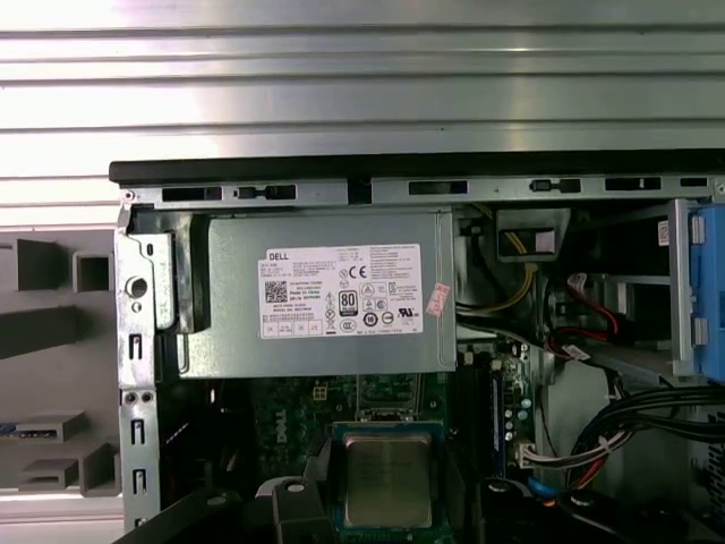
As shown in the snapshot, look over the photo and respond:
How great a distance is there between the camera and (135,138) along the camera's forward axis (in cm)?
36.7

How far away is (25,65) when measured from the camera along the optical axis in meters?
0.366

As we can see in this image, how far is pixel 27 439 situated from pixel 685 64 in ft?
2.009

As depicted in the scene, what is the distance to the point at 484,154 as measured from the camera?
20.2 centimetres

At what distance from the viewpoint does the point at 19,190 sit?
366 millimetres

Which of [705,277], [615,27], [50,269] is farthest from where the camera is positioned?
[615,27]

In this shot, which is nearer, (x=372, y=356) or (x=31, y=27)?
(x=372, y=356)

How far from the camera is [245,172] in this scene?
0.199m

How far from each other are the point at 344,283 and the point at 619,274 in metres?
0.171

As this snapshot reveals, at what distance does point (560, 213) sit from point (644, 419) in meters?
0.164

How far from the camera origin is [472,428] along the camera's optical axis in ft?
1.151

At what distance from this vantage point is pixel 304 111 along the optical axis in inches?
14.58

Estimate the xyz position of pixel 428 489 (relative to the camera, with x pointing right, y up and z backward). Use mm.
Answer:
(22, -70, -148)

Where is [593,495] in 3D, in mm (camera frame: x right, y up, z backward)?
(54, -51, -104)

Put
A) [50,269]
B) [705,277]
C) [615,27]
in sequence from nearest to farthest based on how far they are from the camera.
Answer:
[705,277], [50,269], [615,27]

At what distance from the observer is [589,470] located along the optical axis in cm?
30.3

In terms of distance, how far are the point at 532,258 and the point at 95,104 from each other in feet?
1.194

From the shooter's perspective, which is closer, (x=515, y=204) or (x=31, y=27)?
(x=515, y=204)

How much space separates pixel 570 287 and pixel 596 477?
187 mm

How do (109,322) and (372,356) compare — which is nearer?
(372,356)

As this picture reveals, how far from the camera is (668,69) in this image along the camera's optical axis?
0.376 meters

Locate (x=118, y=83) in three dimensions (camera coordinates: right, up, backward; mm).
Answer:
(-202, 161, -367)

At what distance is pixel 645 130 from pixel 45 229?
0.509 metres
